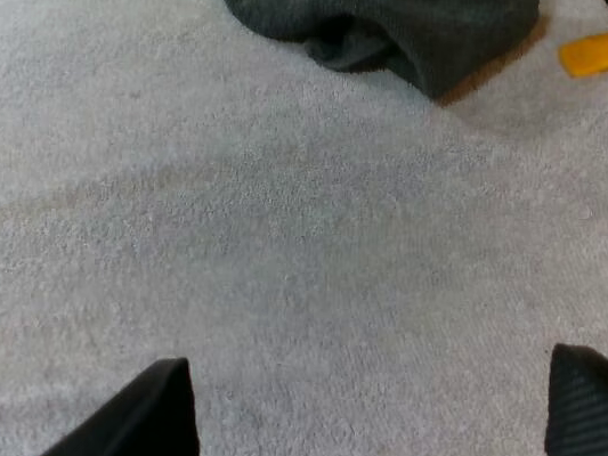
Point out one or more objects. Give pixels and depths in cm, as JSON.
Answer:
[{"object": "crumpled towel", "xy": [380, 9], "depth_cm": 38.2}]

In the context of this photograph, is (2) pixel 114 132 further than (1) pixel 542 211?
Yes

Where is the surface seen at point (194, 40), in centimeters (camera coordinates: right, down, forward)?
(-7.5, -12.9, 48.7)

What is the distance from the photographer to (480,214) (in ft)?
1.119

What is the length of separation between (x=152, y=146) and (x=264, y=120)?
0.069 m

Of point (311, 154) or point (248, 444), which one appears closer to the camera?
point (248, 444)

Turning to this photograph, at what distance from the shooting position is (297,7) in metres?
0.426

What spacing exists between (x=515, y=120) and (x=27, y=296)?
0.274 metres

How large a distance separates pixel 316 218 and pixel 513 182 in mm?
102

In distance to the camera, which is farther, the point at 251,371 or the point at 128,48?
the point at 128,48

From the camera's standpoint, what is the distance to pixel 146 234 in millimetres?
379

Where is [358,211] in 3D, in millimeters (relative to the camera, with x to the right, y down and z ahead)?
(28, -9, 359)

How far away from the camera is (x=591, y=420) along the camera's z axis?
97 mm

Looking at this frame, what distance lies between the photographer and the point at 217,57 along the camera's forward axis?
0.469m

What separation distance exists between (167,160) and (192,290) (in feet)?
0.326

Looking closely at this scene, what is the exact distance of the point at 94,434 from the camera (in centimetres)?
8.5

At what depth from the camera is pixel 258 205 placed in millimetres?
376

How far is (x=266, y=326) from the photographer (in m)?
0.325
